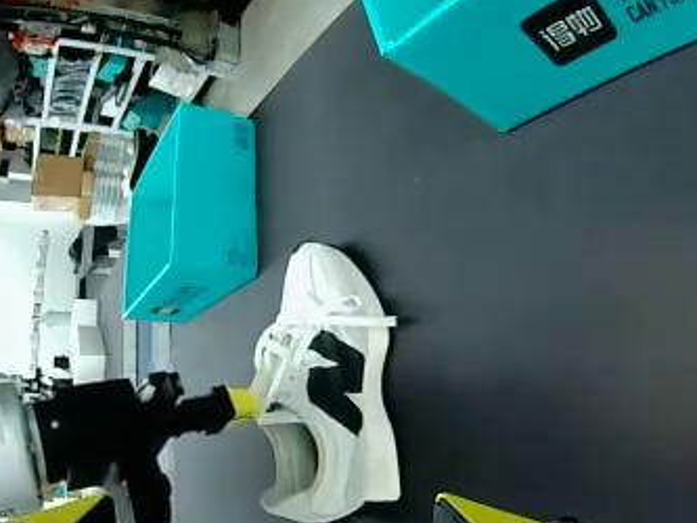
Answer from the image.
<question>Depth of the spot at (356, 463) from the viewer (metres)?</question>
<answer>Roughly 0.358 m.</answer>
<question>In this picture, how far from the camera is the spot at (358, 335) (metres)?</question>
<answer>Roughly 0.407 m.</answer>
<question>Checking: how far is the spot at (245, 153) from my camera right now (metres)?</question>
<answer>Roughly 0.718 m.</answer>
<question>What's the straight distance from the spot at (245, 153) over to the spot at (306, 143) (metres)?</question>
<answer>Roughly 0.162 m.</answer>
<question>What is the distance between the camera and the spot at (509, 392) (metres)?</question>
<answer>Roughly 0.312 m.</answer>
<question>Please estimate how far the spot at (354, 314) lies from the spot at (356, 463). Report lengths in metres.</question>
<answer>Roughly 0.136 m.</answer>
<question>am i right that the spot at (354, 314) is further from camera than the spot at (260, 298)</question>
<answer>No.</answer>
